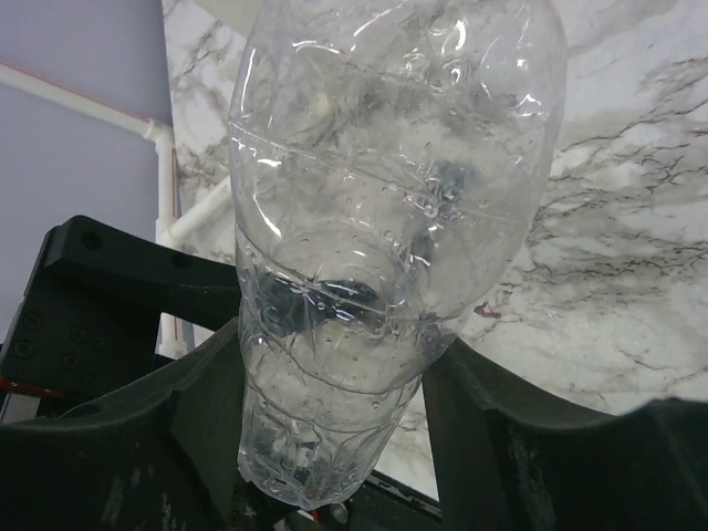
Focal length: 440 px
<question>How far off is the spot at (167, 468) from the spot at (198, 506) in cm? Number only.</question>
<answer>2</answer>
<question>What's the straight distance from the spot at (344, 436) over to the spot at (154, 174) in cm? Number only.</question>
<answer>68</answer>
<question>Is the camera more than 4 centimeters away from the spot at (167, 468)? True or false?</question>
<answer>True</answer>
<question>Next, the distance between the spot at (638, 102) and the spot at (174, 476). Give it in cm. Number only.</question>
<answer>33</answer>
<question>Which one is closer up, the spot at (170, 337) or the spot at (344, 436)?</question>
<answer>spot at (344, 436)</answer>
